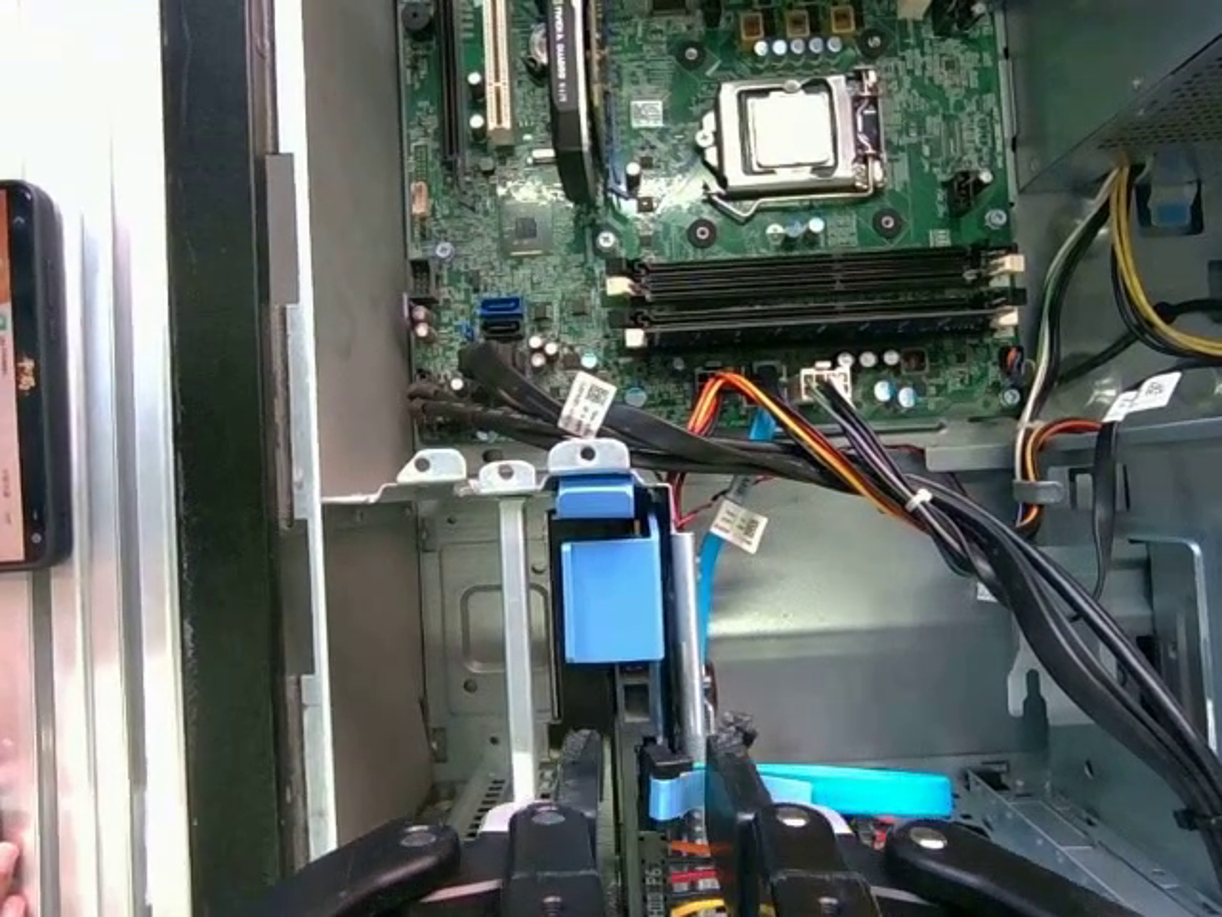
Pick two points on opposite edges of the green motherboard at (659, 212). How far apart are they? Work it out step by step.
Actual span ≈ 24.2 cm
Endpoints: (409, 212), (1009, 212)
Apparent span = 1009 - 409 = 600 px
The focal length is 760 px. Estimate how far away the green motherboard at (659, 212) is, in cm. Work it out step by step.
Distance = focal length × actual span / apparent span = 760 × 24.2 / 600 = 30.7 cm
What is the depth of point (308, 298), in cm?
15.7
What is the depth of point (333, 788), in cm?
15.3
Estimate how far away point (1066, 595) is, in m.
0.221
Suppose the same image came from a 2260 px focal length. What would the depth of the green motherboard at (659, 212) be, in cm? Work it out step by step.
Distance = focal length × actual span / apparent span = 2260 × 24.2 / 600 = 91.2 cm
